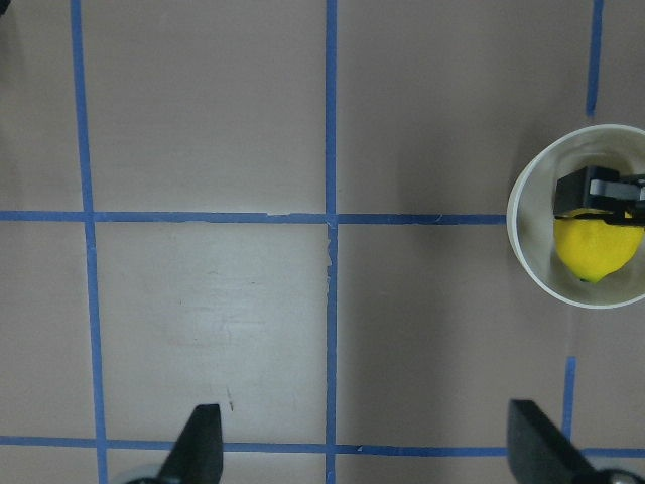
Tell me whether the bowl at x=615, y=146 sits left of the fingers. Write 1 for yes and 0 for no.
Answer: 0
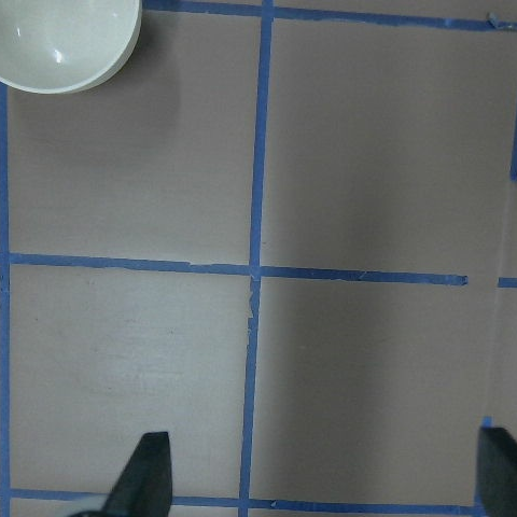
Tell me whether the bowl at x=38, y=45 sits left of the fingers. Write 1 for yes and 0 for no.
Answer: 1
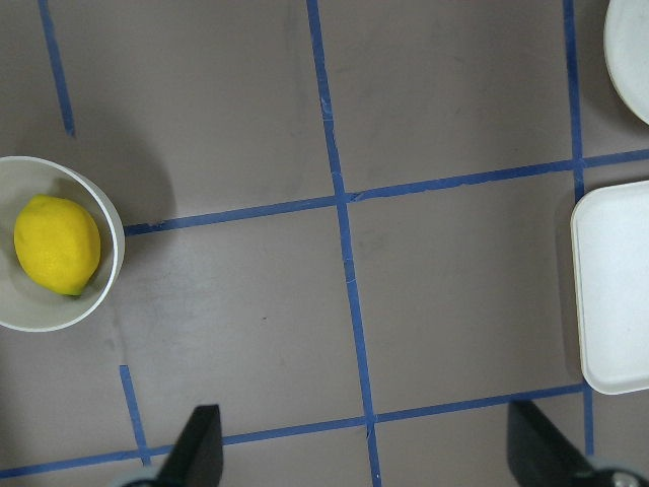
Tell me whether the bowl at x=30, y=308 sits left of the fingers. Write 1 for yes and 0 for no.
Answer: 1
